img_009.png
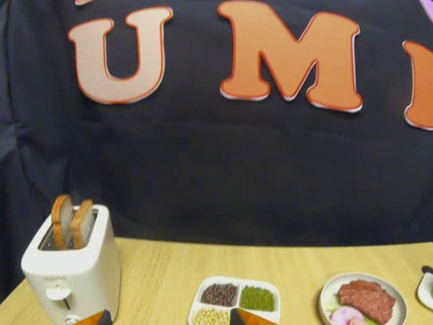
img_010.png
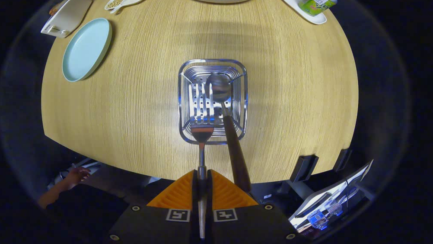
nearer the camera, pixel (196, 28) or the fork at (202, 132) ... the fork at (202, 132)
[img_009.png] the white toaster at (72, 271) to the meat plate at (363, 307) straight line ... 49.7 cm
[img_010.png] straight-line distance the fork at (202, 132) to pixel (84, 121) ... 34.3 cm
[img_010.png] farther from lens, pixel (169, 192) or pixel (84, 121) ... pixel (84, 121)
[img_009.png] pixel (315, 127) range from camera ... 61.6 cm
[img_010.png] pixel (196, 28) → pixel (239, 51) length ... 9.9 cm
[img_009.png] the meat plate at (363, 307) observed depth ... 35.7 cm
